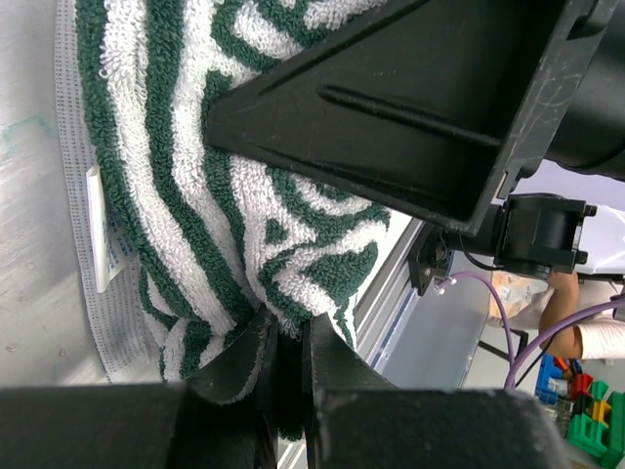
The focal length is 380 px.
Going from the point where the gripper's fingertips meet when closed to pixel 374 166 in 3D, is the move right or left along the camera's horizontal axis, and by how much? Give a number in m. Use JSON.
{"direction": "right", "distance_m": 0.024}

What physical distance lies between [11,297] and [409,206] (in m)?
0.12

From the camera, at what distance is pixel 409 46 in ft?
0.33

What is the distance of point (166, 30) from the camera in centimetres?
10.7

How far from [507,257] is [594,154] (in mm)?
297

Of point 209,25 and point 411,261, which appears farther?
point 411,261

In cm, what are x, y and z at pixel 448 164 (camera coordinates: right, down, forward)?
(3.7, -2.1, 10.8)

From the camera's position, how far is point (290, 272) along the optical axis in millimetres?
121

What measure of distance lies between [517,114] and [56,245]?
14.4cm

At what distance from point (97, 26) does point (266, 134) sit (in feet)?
0.18

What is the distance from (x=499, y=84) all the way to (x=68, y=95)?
129mm

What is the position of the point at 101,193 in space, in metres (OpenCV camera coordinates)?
(-0.070, -0.014, 0.122)

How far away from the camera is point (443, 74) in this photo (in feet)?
0.33

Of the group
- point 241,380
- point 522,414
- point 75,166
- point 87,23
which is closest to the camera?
point 522,414

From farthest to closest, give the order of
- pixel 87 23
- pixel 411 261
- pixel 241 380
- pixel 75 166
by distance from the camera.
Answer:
pixel 411 261
pixel 75 166
pixel 87 23
pixel 241 380

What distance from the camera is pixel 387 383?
0.226ft

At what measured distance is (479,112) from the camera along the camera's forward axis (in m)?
0.10

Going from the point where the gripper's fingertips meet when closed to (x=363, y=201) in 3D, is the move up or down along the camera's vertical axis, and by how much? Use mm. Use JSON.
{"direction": "up", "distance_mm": 36}

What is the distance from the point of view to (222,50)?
4.36 inches

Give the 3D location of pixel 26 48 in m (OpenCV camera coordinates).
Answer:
(-0.085, -0.055, 0.110)

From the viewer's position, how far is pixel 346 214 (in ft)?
0.40

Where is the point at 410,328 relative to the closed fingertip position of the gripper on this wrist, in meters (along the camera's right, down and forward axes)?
(0.117, 0.084, 0.304)

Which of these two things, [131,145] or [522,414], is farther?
[131,145]

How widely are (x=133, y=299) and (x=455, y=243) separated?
38.7 cm

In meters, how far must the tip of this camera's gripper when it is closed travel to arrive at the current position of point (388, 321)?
0.26

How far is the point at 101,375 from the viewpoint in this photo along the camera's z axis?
0.481 feet
